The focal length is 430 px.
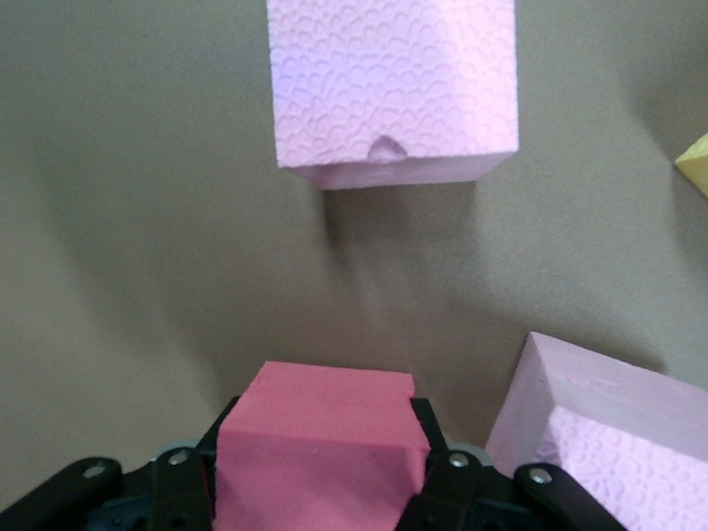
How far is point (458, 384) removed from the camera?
0.172 metres

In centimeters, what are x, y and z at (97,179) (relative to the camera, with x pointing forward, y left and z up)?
(18.2, 11.1, 3.9)

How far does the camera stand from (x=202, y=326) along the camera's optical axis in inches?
7.20

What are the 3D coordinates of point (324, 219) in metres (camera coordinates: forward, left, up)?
(0.172, 0.013, 0.020)

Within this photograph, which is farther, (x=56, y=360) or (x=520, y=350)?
(x=56, y=360)

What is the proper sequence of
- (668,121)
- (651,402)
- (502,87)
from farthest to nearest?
(668,121) → (651,402) → (502,87)

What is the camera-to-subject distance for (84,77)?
179mm

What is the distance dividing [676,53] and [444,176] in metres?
0.094

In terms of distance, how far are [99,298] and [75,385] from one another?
4.3cm

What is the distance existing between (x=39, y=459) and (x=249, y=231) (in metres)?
0.150

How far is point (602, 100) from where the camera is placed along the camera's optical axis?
155 millimetres

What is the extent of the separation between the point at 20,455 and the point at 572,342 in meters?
0.251

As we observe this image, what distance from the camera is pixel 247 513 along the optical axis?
0.115 m

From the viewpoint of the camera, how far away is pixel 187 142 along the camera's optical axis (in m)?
0.176

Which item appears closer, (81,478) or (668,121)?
(81,478)

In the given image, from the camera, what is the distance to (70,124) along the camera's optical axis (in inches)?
7.14

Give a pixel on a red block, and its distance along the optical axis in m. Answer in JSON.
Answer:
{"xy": [320, 443], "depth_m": 0.113}

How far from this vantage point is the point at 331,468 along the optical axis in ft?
0.372
